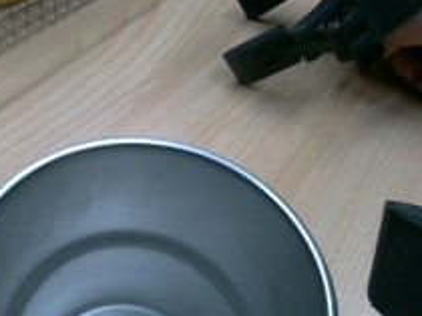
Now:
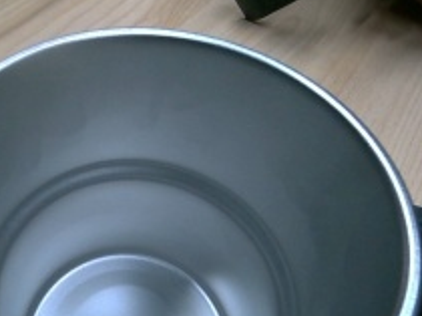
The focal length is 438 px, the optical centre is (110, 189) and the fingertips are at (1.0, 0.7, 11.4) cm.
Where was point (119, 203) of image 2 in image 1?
[118, 264]
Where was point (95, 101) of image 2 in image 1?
[99, 190]
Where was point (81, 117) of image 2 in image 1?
[87, 202]
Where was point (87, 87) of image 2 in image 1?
[93, 180]
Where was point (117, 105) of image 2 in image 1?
[117, 193]
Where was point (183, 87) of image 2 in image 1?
[170, 181]
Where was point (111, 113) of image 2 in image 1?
[112, 199]
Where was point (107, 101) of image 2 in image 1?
[109, 190]
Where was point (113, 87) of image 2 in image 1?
[114, 180]
